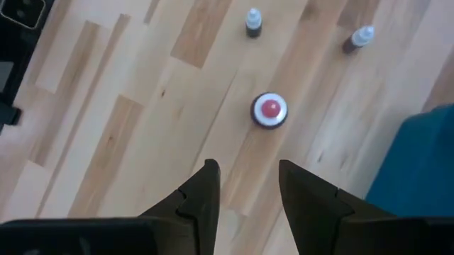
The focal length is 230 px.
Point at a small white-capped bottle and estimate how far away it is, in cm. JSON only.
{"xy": [362, 37], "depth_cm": 24.2}
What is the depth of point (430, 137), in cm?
22.0
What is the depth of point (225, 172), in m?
0.292
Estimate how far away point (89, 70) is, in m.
0.311
